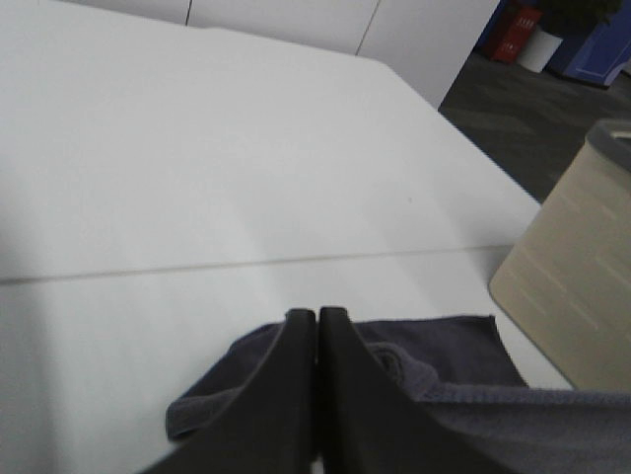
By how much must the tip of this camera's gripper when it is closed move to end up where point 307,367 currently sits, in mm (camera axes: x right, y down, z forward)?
(-1, -4, -31)

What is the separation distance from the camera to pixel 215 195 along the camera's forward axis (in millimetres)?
517

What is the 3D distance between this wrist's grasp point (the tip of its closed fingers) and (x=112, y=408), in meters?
0.243

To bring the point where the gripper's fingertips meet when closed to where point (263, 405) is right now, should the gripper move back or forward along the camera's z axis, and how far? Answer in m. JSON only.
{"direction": "back", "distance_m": 0.045}

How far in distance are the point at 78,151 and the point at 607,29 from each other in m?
5.893

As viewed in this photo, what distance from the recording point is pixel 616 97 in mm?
5614

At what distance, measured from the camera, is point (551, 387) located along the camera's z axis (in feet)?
1.523

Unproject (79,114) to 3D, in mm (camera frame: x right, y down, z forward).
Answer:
(-261, -113, 546)

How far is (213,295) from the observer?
0.408 meters

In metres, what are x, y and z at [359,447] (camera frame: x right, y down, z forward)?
(0.006, 0.030, 0.064)

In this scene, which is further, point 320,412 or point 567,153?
point 567,153

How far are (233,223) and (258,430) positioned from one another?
42.7cm

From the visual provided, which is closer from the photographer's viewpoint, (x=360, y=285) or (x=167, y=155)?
(x=360, y=285)

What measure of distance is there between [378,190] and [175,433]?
416mm

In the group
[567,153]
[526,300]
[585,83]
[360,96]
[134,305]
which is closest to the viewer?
[134,305]

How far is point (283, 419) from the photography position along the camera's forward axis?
7.2 cm

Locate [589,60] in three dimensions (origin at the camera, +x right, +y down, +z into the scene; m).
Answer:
(2.947, -1.651, 5.256)

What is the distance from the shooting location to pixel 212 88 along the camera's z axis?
2.329ft

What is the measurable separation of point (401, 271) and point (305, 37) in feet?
2.258

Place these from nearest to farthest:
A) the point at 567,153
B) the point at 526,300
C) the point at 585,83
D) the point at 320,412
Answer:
the point at 320,412 < the point at 526,300 < the point at 567,153 < the point at 585,83

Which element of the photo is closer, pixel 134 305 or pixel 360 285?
pixel 134 305

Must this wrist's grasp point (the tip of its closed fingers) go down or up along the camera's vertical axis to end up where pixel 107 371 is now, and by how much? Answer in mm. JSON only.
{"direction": "down", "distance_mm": 72}

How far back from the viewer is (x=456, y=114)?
3.315 m

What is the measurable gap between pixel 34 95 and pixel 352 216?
38.1cm

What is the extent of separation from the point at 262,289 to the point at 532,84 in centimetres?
499.6

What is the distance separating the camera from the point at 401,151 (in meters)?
0.766

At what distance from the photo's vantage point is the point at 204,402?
322mm
